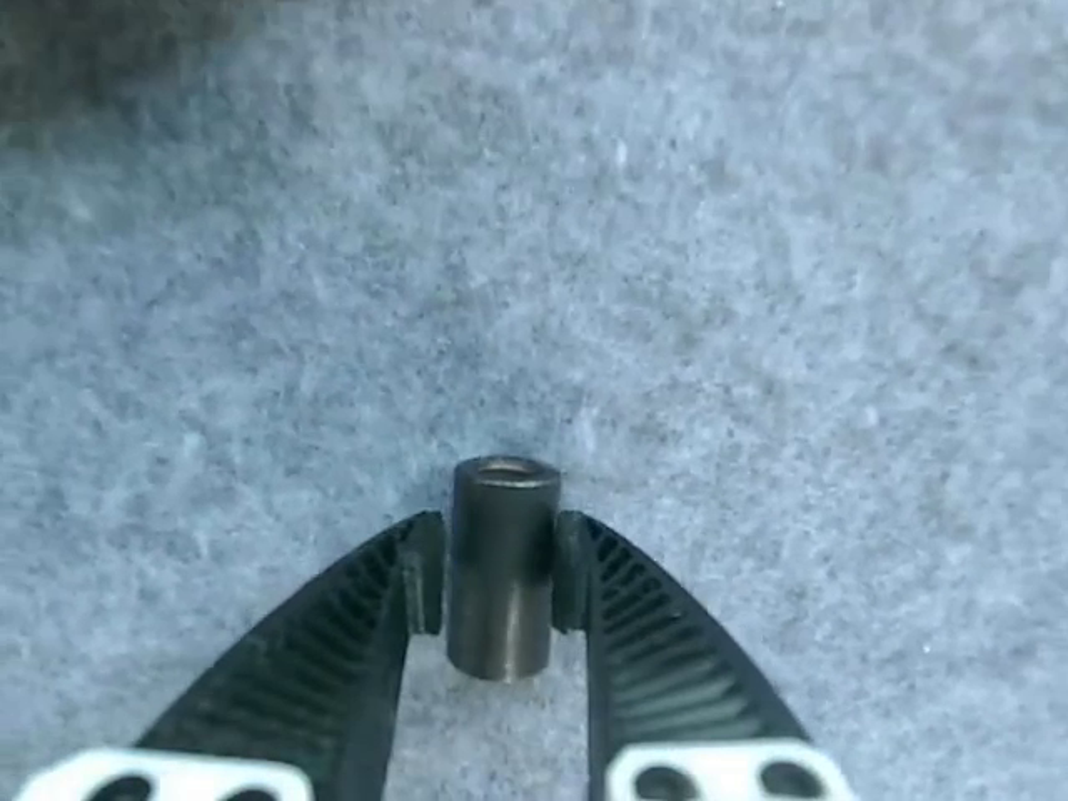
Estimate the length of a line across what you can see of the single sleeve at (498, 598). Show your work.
Real span ≈ 3.6 cm
Endpoints: (493, 680), (508, 455)
Apparent span = √((508 − 493)² + (680 − 455)²) = 225 px
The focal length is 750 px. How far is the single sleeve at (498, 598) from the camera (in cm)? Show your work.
Distance from the camera = focal length × real span / apparent span = 750 × 3.6 / 225 = 12.0 cm
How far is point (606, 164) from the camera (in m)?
0.124
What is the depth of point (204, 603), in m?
0.137
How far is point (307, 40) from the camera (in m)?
0.122
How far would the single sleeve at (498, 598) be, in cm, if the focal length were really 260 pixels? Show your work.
Distance from the camera = focal length × real span / apparent span = 260 × 3.6 / 225 = 4.2 cm
